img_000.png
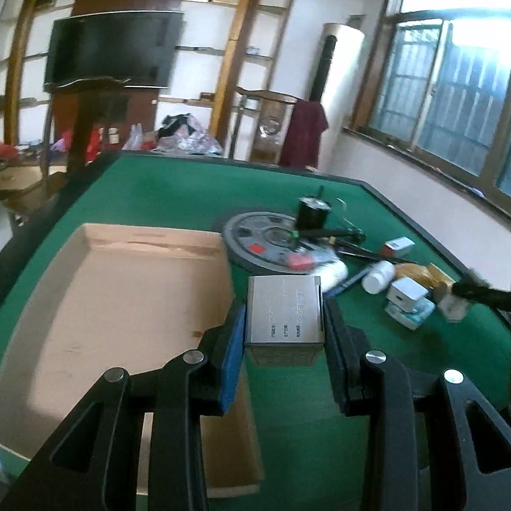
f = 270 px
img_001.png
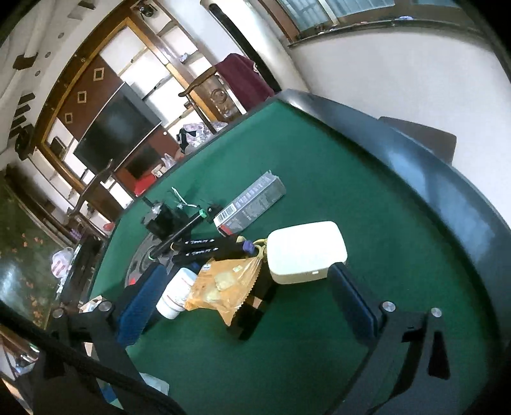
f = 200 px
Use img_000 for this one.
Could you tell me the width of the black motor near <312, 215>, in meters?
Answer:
0.055
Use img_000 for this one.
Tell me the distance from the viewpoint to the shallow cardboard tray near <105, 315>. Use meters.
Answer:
0.228
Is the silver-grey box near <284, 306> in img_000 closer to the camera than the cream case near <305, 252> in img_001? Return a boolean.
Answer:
true
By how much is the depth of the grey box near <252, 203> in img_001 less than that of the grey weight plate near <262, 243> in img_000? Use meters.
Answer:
0.201
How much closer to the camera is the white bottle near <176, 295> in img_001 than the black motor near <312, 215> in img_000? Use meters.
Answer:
0.277
